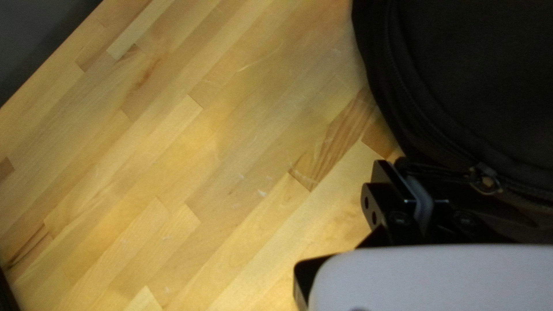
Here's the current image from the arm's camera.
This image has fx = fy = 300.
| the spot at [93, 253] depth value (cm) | 29.8 |
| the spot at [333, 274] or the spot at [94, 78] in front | spot at [333, 274] |
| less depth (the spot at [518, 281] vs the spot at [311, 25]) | spot at [518, 281] |
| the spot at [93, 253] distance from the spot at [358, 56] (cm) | 31.6 |
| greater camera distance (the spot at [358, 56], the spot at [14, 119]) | spot at [14, 119] |
